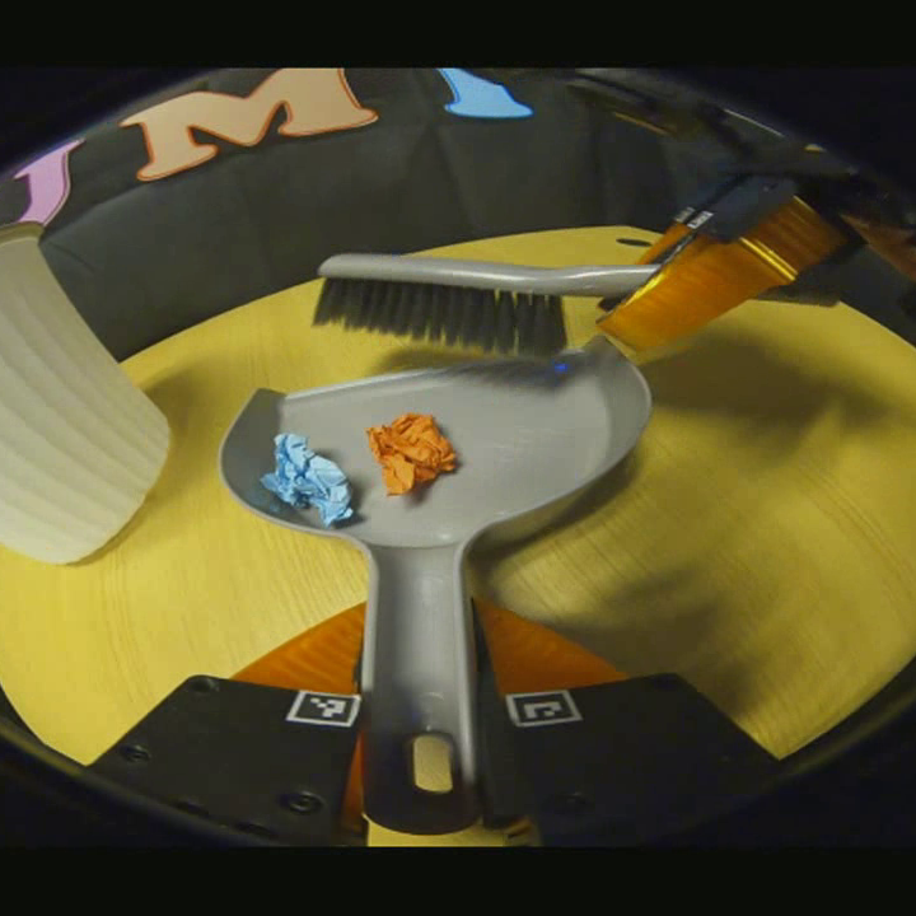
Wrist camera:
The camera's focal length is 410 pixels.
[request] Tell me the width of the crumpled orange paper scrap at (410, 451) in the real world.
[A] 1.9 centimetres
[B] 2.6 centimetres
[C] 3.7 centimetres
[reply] C
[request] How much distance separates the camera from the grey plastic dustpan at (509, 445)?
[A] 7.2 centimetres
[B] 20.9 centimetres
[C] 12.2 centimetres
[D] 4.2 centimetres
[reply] B
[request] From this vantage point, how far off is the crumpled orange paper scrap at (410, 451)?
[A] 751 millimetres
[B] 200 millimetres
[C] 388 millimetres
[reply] B
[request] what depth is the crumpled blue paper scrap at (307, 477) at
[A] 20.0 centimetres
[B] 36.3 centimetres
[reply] A
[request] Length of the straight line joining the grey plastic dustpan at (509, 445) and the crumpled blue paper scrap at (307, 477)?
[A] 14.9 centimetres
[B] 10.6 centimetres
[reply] B
